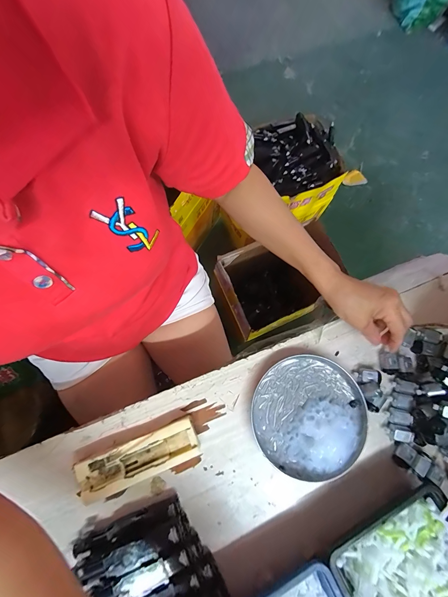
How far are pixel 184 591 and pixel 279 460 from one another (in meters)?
0.16

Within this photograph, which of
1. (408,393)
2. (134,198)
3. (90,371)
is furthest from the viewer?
(90,371)

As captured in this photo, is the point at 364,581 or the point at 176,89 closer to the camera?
the point at 176,89

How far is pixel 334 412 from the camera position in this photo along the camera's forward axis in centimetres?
34.2

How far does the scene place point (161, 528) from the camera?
0.30 m

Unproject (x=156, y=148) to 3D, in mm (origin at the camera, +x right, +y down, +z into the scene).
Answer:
(-49, -107, 190)

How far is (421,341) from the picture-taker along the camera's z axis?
366 mm

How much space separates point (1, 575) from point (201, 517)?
0.19 m

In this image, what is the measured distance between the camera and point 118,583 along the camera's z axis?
10.58 inches

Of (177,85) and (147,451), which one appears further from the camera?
(147,451)

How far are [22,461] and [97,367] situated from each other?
0.16 m

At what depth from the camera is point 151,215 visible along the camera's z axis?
226mm

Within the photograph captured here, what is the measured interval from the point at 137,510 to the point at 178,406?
0.12m

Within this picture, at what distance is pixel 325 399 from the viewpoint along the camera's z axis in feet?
1.15

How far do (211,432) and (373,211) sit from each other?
1300mm

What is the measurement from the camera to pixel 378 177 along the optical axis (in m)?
1.25

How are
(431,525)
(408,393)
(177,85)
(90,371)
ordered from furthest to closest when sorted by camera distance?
(90,371) → (408,393) → (431,525) → (177,85)

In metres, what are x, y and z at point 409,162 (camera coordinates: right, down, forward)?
(0.887, -0.653, 1.274)

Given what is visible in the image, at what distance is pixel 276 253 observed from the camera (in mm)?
365

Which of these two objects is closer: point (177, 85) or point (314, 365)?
point (177, 85)

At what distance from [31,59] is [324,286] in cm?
31.2

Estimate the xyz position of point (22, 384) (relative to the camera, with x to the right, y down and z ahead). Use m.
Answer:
(-0.550, 0.234, 0.727)

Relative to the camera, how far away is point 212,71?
0.668 ft
